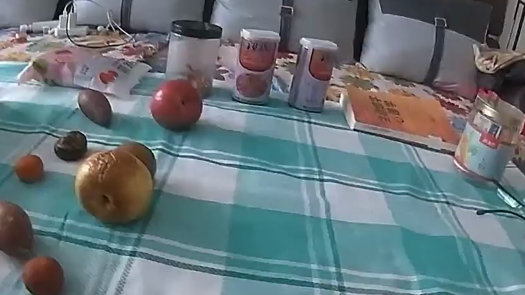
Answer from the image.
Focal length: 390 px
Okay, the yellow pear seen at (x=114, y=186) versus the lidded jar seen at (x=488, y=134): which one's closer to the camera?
the yellow pear

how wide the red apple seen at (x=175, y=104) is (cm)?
about 7.0 cm

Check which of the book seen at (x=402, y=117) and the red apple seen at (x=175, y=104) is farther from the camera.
the book

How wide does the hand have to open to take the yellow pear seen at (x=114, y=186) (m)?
about 0.072 m

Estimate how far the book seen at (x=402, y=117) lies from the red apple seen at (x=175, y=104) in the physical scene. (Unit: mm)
about 399 mm

